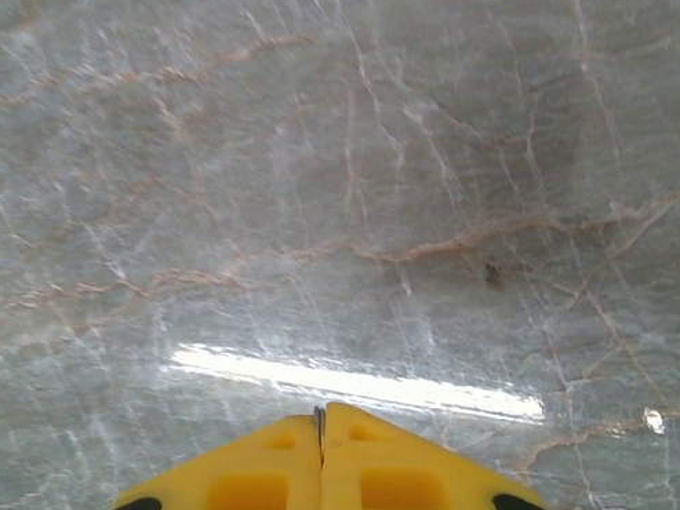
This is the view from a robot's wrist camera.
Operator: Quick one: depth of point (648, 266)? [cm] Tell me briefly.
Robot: Approximately 11.6 centimeters.
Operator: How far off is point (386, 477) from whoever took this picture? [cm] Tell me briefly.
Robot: Estimated at 7.4 centimeters.
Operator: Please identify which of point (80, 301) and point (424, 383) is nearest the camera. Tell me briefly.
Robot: The closer one is point (424, 383).
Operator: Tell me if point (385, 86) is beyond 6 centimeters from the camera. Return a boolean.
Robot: true
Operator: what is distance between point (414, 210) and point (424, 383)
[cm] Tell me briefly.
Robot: Straight line: 4.4 centimeters.
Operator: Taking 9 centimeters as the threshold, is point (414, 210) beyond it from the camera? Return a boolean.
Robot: true
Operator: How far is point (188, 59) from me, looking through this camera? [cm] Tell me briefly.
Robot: The depth is 13.2 centimeters.
